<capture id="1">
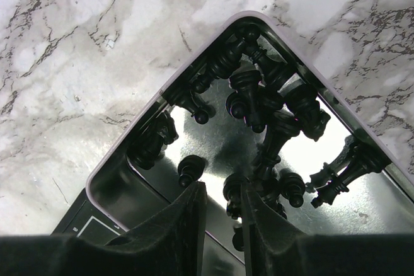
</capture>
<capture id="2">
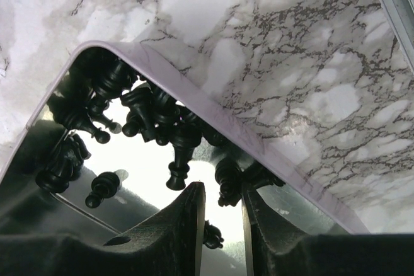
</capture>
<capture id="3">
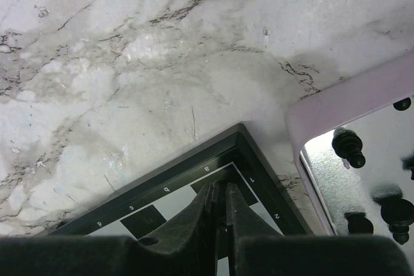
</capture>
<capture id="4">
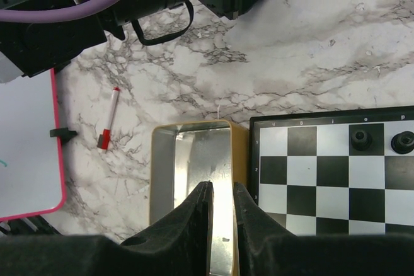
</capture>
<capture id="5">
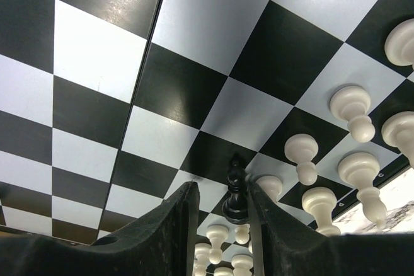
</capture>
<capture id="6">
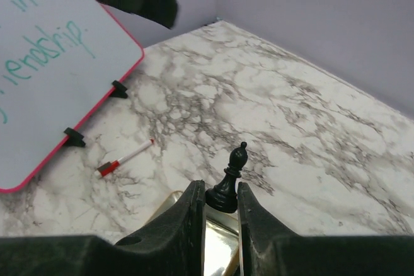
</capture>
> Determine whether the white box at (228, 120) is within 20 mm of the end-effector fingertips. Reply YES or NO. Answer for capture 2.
NO
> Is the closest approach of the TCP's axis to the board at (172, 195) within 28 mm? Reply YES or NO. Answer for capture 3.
NO
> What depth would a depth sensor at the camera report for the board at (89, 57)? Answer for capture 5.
106 mm
